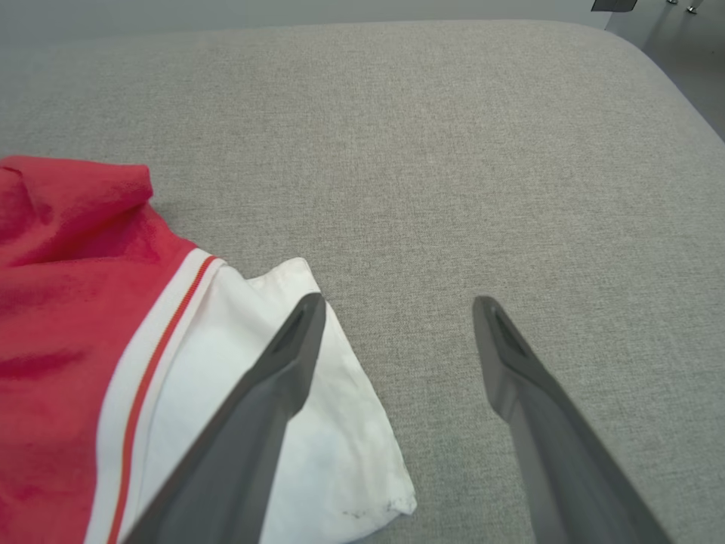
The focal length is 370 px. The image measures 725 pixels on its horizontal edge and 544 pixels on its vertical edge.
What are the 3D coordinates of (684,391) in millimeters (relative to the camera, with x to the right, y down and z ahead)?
(154, 57, 163)

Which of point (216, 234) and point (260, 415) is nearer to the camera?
point (260, 415)

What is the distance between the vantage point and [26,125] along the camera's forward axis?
0.259 metres

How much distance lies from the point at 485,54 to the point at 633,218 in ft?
0.607

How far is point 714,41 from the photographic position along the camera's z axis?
100.4 cm

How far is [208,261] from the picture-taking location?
180mm

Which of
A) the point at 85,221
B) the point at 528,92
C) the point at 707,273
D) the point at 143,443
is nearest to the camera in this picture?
the point at 143,443

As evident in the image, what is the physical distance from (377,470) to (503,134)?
0.218m

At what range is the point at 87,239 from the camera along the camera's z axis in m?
0.176

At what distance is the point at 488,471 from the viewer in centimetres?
15.1

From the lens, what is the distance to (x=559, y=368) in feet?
0.554

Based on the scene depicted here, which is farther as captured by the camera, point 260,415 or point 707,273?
point 707,273

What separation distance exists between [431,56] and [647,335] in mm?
257

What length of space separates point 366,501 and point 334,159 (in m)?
0.185

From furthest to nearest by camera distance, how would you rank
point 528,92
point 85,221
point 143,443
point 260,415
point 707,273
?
point 528,92 → point 707,273 → point 85,221 → point 143,443 → point 260,415

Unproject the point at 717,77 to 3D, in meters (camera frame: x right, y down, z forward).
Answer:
(0.971, -0.534, 0.908)

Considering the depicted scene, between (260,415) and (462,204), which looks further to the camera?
(462,204)

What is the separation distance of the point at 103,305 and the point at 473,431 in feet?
0.557

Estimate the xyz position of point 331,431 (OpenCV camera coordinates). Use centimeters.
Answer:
(-1.3, 6.7, 15.6)

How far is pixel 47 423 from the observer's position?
0.148 meters

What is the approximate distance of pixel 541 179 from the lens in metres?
0.225

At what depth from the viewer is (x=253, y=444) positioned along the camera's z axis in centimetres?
6.4

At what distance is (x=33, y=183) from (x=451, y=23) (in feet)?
1.158
